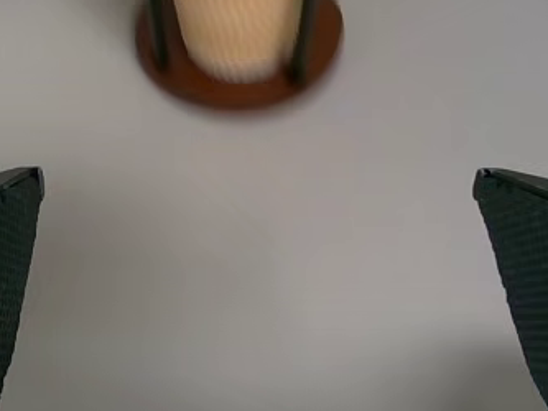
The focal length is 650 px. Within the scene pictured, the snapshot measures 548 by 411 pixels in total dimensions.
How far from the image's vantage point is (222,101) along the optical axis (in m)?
0.298

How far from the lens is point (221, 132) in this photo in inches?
11.83

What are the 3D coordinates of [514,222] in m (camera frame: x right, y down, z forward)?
(0.034, 0.002, 0.099)

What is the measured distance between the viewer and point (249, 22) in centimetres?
26.7

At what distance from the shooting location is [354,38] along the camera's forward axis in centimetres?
33.2

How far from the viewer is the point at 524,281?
9.6cm

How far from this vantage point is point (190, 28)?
0.916 feet

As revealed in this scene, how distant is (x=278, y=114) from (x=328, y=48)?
42 mm

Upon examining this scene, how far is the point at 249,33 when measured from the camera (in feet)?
0.898

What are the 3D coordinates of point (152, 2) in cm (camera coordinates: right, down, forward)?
(-5.2, -8.7, 26.7)

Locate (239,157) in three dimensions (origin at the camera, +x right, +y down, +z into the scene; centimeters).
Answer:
(-1.6, -2.2, 29.6)

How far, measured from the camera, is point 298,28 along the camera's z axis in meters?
0.280

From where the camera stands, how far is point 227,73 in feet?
0.979
